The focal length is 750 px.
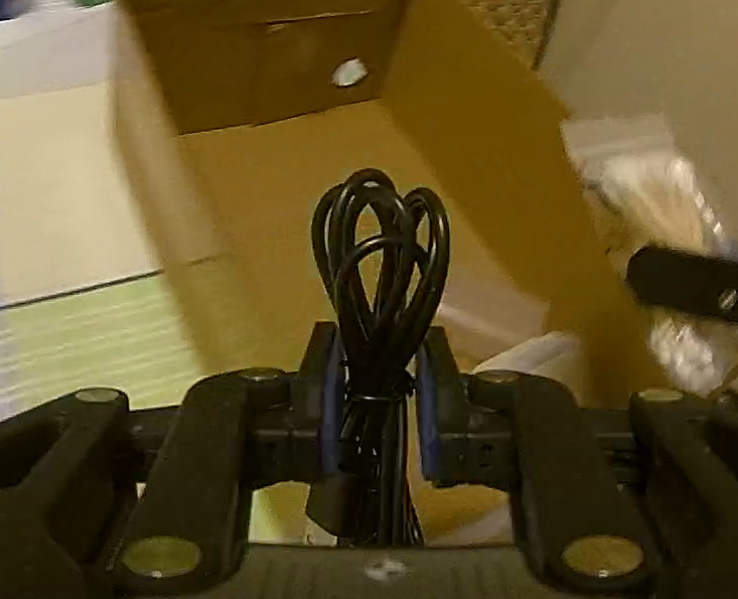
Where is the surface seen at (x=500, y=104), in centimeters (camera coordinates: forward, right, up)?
(44.5, 8.1, 11.9)

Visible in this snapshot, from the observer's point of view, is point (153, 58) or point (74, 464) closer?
point (74, 464)

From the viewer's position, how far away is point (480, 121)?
470 millimetres

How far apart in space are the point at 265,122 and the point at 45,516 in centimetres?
48.2

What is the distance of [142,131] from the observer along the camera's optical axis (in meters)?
0.372

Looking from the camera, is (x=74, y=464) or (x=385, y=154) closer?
(x=74, y=464)

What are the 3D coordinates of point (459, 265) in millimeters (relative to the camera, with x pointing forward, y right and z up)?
(492, 59, 22)

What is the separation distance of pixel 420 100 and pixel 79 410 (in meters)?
0.462

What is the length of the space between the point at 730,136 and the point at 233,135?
2.049 feet

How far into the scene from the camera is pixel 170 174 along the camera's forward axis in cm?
33.9

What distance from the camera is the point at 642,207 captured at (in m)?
0.222

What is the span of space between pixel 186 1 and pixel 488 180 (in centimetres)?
22.3

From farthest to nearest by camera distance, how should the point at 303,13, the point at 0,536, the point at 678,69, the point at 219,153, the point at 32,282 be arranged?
the point at 678,69
the point at 219,153
the point at 303,13
the point at 32,282
the point at 0,536

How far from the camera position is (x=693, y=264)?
0.196m

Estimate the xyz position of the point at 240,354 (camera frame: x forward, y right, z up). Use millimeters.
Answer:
(312, -54, -24)

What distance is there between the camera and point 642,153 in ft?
0.756

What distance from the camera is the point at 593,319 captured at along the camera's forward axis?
1.403 feet

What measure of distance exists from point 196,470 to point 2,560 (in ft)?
0.086

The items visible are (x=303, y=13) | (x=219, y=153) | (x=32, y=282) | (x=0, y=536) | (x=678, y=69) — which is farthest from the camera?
(x=678, y=69)

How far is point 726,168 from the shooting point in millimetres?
844

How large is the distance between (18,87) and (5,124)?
40 millimetres

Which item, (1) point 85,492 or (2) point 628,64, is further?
(2) point 628,64

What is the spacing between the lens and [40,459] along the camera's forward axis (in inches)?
3.34
